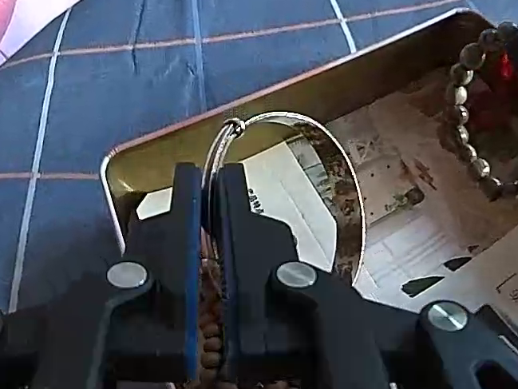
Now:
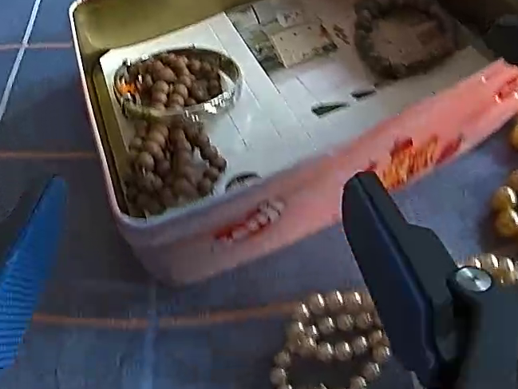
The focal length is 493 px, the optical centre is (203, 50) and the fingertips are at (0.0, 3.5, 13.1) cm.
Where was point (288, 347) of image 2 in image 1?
out of view
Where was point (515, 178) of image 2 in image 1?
out of view
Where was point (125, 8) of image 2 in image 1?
[165, 145]
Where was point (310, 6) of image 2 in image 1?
[384, 132]
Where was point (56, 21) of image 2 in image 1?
[71, 138]
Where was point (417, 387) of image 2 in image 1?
out of view
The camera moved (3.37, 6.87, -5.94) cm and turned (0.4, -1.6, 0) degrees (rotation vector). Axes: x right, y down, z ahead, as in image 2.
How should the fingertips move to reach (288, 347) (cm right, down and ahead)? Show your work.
Match in image 1: out of view, so can't triangulate
Depth ≈ 14.1 cm
Right of the camera ≈ 2.8 cm
Down from the camera ≈ 9.9 cm
From the fingertips = (right, down, depth) - fingertips = (2.8, 9.9, 14.1) - (0.0, 3.5, 13.1) = (2.8, 6.4, 1.0) cm
Between the fingers? no
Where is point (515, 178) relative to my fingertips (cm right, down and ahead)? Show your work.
Match in image 1: out of view, so can't triangulate
Depth ≈ 16.7 cm
Right of the camera ≈ 12.8 cm
Down from the camera ≈ 5.2 cm
From the fingertips = (right, down, depth) - fingertips = (12.8, 5.2, 16.7) - (0.0, 3.5, 13.1) = (12.8, 1.7, 3.6) cm
Between the fingers? no
